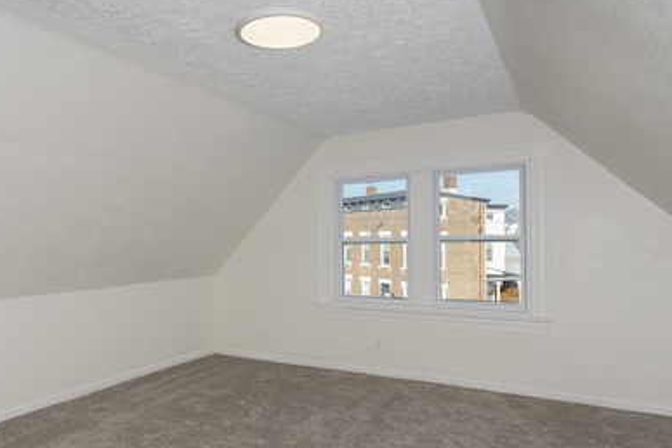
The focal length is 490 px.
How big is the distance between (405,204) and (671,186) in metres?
2.08

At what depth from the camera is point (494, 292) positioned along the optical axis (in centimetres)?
455

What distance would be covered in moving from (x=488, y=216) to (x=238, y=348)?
2914 mm

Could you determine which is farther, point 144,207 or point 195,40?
point 144,207

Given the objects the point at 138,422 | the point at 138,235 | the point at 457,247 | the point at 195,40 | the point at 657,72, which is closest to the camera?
the point at 657,72

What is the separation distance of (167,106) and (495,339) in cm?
323

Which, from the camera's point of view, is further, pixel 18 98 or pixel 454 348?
pixel 454 348

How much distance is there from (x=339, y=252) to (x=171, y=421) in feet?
7.79

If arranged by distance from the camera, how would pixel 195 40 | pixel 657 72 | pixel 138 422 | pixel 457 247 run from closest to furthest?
pixel 657 72 < pixel 195 40 < pixel 138 422 < pixel 457 247

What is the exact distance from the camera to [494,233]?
179 inches

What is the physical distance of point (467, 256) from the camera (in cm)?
464

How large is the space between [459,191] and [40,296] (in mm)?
3695

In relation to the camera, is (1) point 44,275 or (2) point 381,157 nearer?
(1) point 44,275

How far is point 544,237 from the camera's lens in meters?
4.22

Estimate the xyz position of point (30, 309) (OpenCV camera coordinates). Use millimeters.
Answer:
(-2378, 670, 3434)

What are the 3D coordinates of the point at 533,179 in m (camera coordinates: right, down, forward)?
(1.53, -0.35, 4.24)

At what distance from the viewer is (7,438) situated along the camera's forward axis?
9.35ft

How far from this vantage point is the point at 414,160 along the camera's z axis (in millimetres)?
4634

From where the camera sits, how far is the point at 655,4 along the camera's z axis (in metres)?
1.48

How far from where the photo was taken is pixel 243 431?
319cm

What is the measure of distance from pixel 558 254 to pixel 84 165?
360 centimetres

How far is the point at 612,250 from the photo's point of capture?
159 inches

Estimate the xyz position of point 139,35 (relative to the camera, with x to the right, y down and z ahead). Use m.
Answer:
(-0.95, -0.91, 2.25)
